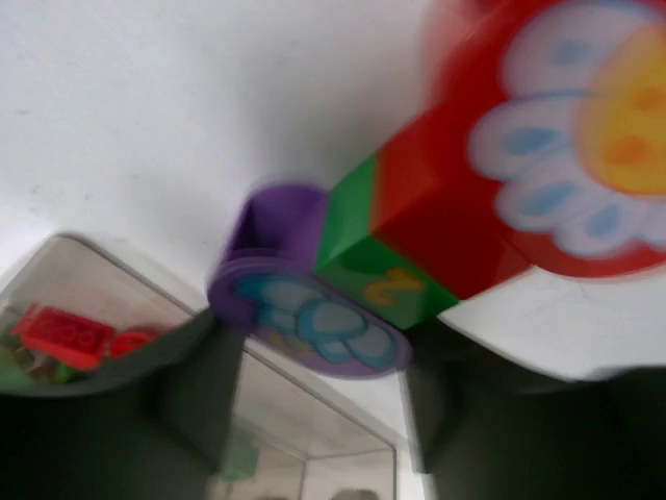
Could you check which is nearer to the camera, the spot at pixel x=611, y=108 or the spot at pixel x=337, y=354? Return JSON.
Answer: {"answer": "spot at pixel x=611, y=108"}
Find the distance between the spot at pixel x=107, y=352 and the camera. Answer in cm. Return JSON.
Answer: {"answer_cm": 18.4}
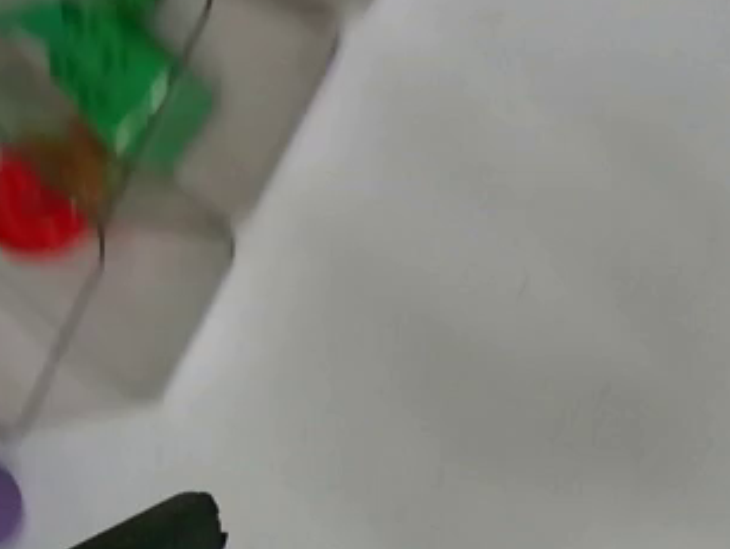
Could you check which is nearer to the camera, the spot at pixel x=210, y=120 or the spot at pixel x=483, y=319? Return JSON.
Answer: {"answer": "spot at pixel x=483, y=319"}
Find the distance between the spot at pixel x=15, y=303 and the camera. Answer in cm. Return JSON.
Answer: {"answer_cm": 38.7}
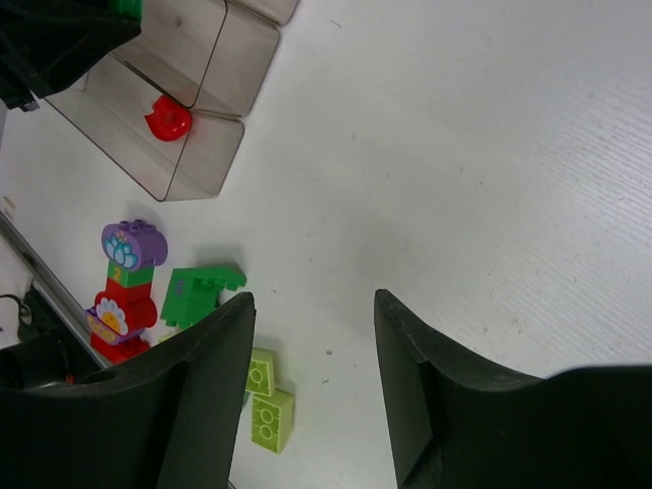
Could you check which is nearer to the camera, the spot at pixel x=366, y=16 or the spot at pixel x=582, y=199? Return JSON.
Answer: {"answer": "spot at pixel x=582, y=199"}
Find the distance between the spot at pixel x=204, y=59 and the camera. Answer in cm. Return JSON.
Answer: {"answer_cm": 34.9}
